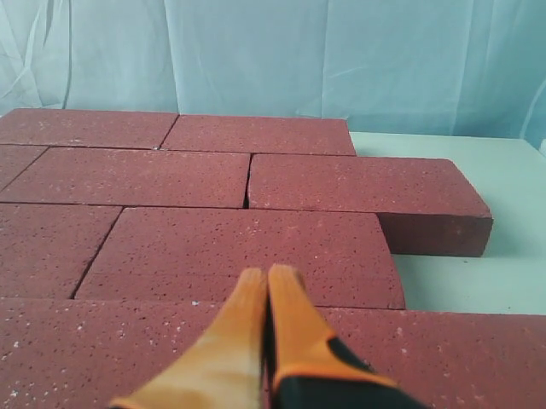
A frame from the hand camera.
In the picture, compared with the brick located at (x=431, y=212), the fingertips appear lower.
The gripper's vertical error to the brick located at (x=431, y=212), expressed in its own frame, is 9.1 centimeters down.
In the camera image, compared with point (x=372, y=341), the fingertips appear higher.
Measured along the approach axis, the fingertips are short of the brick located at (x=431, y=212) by 26.3 centimeters.
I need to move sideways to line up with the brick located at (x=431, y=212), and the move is 15.4 centimeters right.
